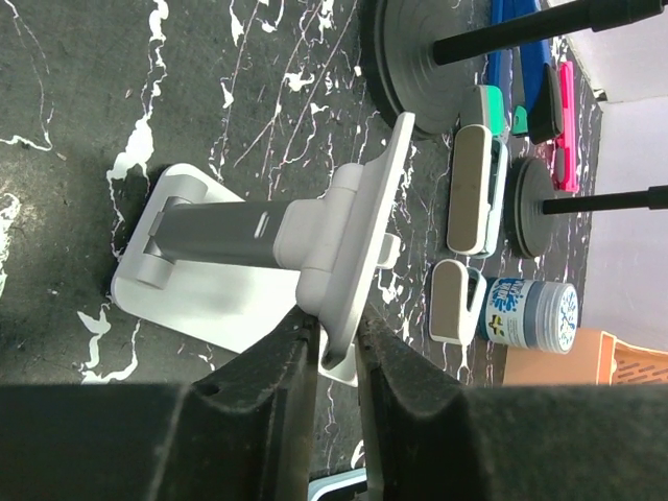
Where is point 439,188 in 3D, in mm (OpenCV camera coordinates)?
(85, -50, 361)

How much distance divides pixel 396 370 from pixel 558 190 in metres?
0.592

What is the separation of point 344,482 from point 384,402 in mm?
233

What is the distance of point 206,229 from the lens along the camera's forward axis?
0.154 m

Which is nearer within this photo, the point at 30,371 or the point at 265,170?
the point at 30,371

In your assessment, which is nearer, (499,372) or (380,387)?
(380,387)

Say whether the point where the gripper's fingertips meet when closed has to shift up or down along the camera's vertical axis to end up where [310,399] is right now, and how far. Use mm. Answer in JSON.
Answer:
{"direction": "down", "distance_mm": 19}

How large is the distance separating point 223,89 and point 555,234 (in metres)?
0.512

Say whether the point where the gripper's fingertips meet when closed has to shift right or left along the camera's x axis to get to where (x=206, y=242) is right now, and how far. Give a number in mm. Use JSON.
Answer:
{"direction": "left", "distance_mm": 43}

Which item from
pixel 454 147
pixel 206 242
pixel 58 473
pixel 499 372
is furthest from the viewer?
pixel 499 372

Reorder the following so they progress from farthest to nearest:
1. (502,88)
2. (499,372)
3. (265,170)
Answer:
(499,372)
(502,88)
(265,170)

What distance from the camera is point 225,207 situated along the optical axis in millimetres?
152

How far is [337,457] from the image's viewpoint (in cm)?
28.1

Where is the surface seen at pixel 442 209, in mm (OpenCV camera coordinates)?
(88, -33, 366)

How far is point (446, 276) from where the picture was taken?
13.70 inches

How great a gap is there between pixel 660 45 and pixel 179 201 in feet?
2.388

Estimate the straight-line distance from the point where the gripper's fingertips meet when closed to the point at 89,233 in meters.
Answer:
0.099

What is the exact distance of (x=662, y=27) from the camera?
583mm

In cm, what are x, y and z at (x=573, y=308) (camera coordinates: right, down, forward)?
(22.2, 5.4, 41.1)

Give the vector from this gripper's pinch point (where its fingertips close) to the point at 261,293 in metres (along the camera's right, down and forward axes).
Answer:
(-0.036, 0.002, 0.075)

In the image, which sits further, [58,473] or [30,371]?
[30,371]

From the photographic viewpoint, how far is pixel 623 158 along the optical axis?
0.746 meters

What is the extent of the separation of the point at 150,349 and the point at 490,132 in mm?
299

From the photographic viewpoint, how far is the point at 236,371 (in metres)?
0.086

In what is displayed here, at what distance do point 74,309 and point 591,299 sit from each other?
762 mm

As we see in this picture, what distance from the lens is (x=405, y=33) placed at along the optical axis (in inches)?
11.23

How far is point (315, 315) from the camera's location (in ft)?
0.402
